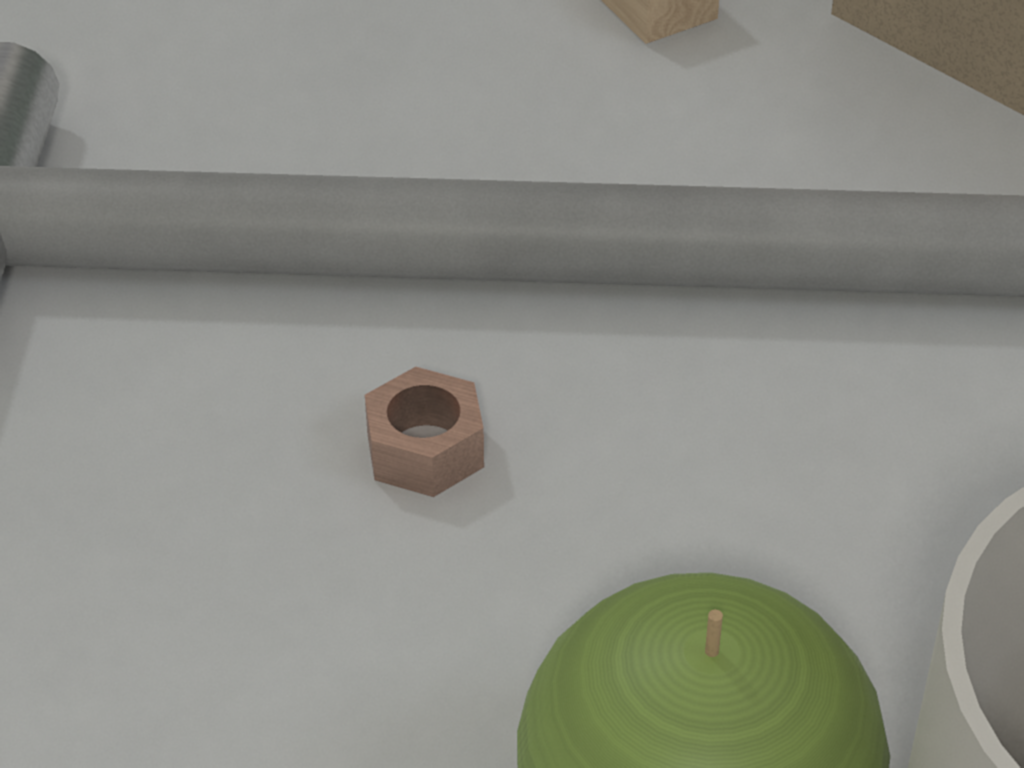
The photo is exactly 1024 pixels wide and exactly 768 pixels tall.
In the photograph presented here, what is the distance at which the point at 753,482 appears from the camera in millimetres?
502

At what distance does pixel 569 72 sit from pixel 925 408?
15.6 centimetres

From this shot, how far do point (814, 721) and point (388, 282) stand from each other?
0.206 m

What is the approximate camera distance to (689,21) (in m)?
0.624

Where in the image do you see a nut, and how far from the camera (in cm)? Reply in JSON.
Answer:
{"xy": [424, 408], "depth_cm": 51.1}

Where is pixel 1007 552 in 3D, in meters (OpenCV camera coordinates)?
(0.084, 0.028, 0.368)

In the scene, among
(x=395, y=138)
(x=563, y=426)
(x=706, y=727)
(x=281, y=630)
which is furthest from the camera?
(x=395, y=138)

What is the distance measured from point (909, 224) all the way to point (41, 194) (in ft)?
0.698

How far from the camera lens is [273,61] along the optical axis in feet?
2.023

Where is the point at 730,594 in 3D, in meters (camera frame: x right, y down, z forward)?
(0.040, 0.039, 0.400)

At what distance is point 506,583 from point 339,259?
0.335 feet

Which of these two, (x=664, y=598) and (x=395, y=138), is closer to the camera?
(x=664, y=598)

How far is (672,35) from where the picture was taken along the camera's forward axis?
62.5cm

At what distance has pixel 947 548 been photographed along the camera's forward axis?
488 millimetres

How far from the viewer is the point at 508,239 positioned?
1.748 ft

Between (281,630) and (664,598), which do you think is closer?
(664,598)

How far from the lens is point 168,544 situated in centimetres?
49.0

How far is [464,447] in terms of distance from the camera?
0.496 m
